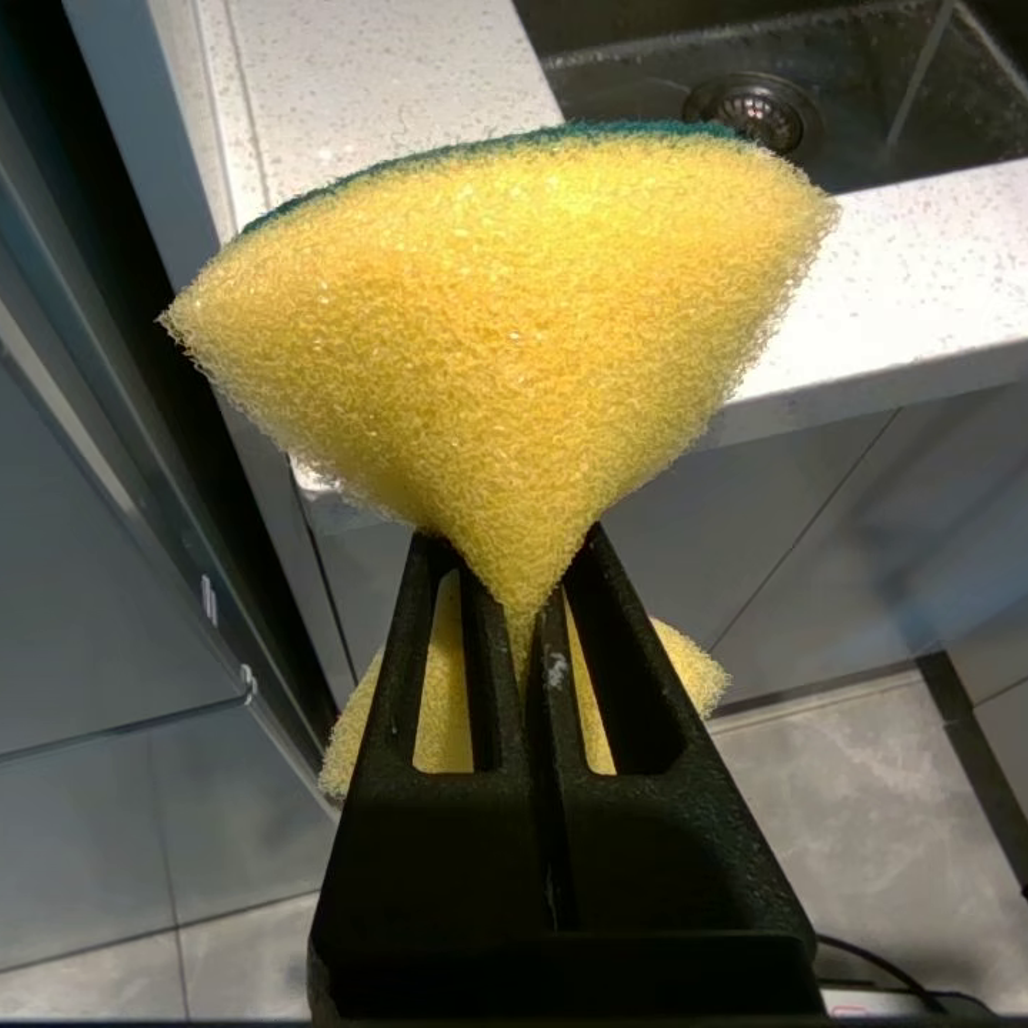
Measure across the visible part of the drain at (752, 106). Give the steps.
Physical size ≈ 11.2 cm
Endpoints: (698, 86), (820, 131)
Apparent size = √((820 - 698)² + (131 - 86)²) = 130 px
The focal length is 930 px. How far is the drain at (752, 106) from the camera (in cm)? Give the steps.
Distance from the camera = focal length · physical size / apparent size = 930 · 11.2 / 130 = 80.1 cm
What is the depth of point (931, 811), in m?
1.06
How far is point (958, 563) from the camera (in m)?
0.72
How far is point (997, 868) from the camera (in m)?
1.03
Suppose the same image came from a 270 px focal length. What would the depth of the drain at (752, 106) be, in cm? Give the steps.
Distance from the camera = focal length · physical size / apparent size = 270 · 11.2 / 130 = 23.3 cm
